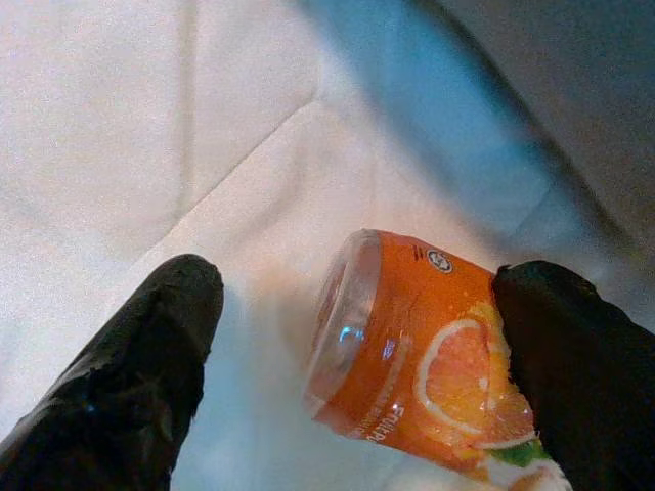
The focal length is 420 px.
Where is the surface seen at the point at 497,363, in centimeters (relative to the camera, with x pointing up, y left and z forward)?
(-2.6, -3.7, 8.9)

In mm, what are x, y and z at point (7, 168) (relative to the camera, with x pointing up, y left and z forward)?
(20, 87, 112)

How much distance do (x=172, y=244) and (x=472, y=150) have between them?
0.311 ft

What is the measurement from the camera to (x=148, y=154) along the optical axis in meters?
0.12

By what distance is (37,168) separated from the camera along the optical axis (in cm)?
11.2

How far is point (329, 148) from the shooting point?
125 millimetres

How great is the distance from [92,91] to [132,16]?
0.080 ft

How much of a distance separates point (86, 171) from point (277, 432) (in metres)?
0.09

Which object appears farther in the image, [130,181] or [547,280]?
[130,181]

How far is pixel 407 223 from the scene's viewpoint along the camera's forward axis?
0.13m

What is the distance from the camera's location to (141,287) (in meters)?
0.08

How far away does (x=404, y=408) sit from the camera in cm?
8.9

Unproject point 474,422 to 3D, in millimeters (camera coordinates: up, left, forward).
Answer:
(-38, -31, 88)

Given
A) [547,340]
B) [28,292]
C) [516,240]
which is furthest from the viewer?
[516,240]

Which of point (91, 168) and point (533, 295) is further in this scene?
point (91, 168)

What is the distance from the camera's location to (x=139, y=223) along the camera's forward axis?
0.374 feet

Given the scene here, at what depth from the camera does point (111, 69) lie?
0.378ft

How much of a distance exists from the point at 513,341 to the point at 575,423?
22mm

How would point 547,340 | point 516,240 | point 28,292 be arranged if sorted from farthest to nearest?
1. point 516,240
2. point 28,292
3. point 547,340

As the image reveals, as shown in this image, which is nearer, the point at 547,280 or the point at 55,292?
the point at 547,280

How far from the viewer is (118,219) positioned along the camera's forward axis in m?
0.11

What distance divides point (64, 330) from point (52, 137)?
53 mm
